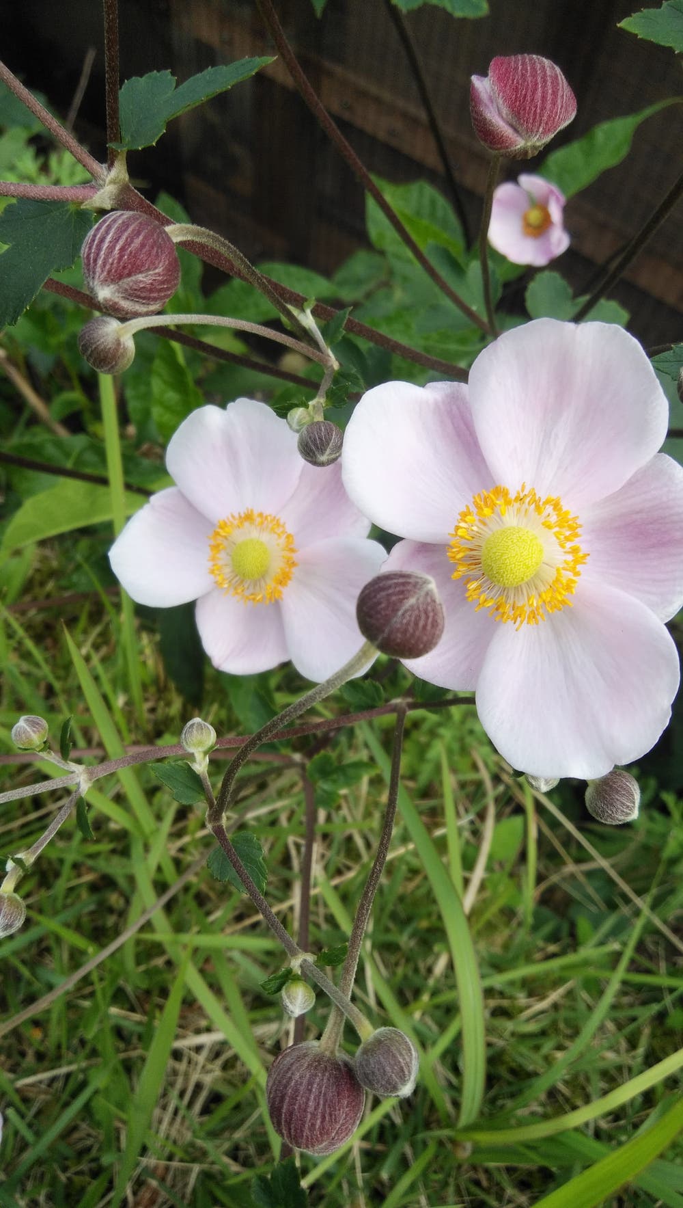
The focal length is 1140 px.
- Looking at the yellow stamen ring at pixel (517, 554), how wide is it, in inches?
- 0.8 inches
- Compared to 4 inches, is the large pink anemone flower at pixel (253, 546) wider? True or false?
- false
- Which of the large pink anemone flower at pixel (253, 546) and the yellow stamen ring at pixel (517, 554) is the camera farther from?
- the large pink anemone flower
- How wide does the white petal at pixel (566, 409) measure, in inches?
- 1.2 inches
- Range to the flower bud at pixel (314, 1098), in inches?
- 6.6 inches
- What gripper opening do I need for the flower bud at pixel (314, 1098), in inches?
- 0.5 inches
